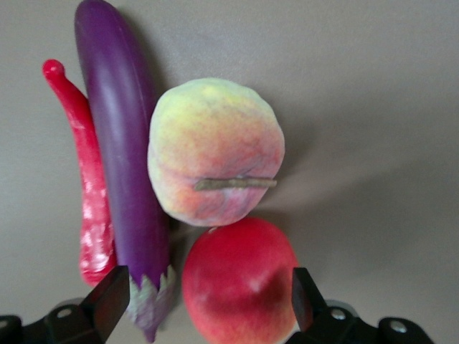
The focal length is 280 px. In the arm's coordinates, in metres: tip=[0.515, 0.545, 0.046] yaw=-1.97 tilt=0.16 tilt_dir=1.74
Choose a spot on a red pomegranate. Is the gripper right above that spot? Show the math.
Red pomegranate: at (240, 283)
Where the gripper would land: (213, 274)
Error right in the image ≈ 0.017 m
Error up in the image ≈ 0.005 m, after correcting for the viewing angle (in raw pixels, the point is below the landing spot)
Image right, in the arm's axes = (cos(yaw), sin(yaw)) = (cos(-1.97), sin(-1.97)) = (-0.389, -0.921)
Image up, in the arm's axes = (-sin(yaw), cos(yaw)) = (0.921, -0.389)
Move = error right × image right + error up × image up = 0.017 × (-0.389, -0.921) + 0.005 × (0.921, -0.389) = (-0.002, -0.018) m
Target = tip + move = (0.515, 0.545) + (-0.002, -0.018) = (0.513, 0.527) m
Length of the move = √((-0.002)² + (-0.018)²) = 0.018 m
Lined up (within 0.02 m)? 0.018 < 0.02, so yes
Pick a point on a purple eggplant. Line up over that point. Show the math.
Purple eggplant: at (122, 158)
Where the gripper would land: (213, 274)
Error right in the image ≈ -0.054 m
Error up in the image ≈ 0.067 m
Image right, in the arm's axes = (cos(yaw), sin(yaw)) = (cos(-1.97), sin(-1.97)) = (-0.389, -0.921)
Image up, in the arm's axes = (-sin(yaw), cos(yaw)) = (0.921, -0.389)
Move = error right × image right + error up × image up = -0.054 × (-0.389, -0.921) + 0.067 × (0.921, -0.389) = (0.083, 0.024) m
Target = tip + move = (0.515, 0.545) + (0.083, 0.024) = (0.598, 0.569) m
Length of the move = √(0.083² + 0.024²) = 0.086 m
Lined up already (within 0.02 m)? 0.086 ≥ 0.02, so no
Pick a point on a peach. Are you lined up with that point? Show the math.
Peach: at (215, 150)
Where the gripper would land: (213, 274)
Error right in the image ≈ 0.008 m
Error up in the image ≈ 0.076 m
Image right, in the arm's axes = (cos(yaw), sin(yaw)) = (cos(-1.97), sin(-1.97)) = (-0.389, -0.921)
Image up, in the arm's axes = (-sin(yaw), cos(yaw)) = (0.921, -0.389)
Move = error right × image right + error up × image up = 0.008 × (-0.389, -0.921) + 0.076 × (0.921, -0.389) = (0.067, -0.037) m
Target = tip + move = (0.515, 0.545) + (0.067, -0.037) = (0.582, 0.508) m
Length of the move = √(0.067² + (-0.037)²) = 0.077 m
Lined up (within 0.02 m)? 0.077 ≥ 0.02, so no
